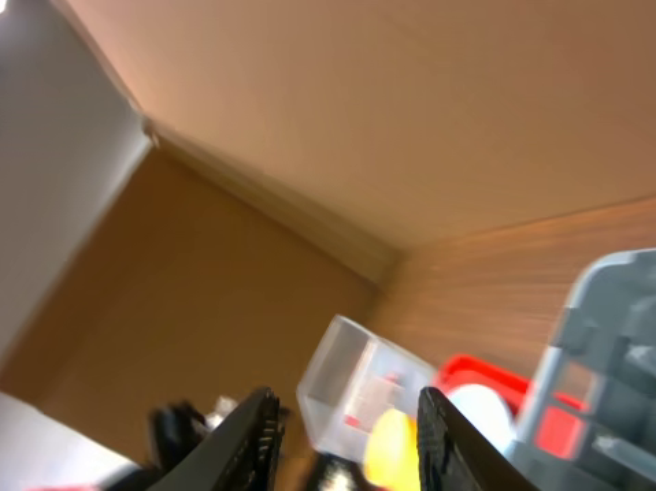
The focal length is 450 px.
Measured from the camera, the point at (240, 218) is 121.0 centimeters away.
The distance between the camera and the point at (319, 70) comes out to 52.7 centimeters.
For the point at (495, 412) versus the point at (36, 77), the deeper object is the point at (36, 77).
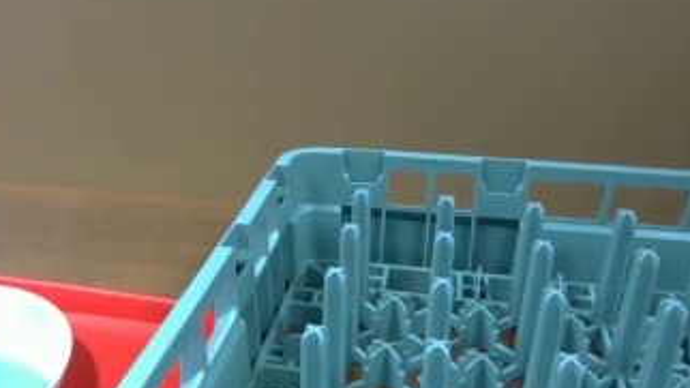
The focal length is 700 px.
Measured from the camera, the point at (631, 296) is 39.0 centimeters away.
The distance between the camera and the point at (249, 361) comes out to 37.8 centimeters.
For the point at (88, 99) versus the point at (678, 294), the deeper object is the point at (88, 99).
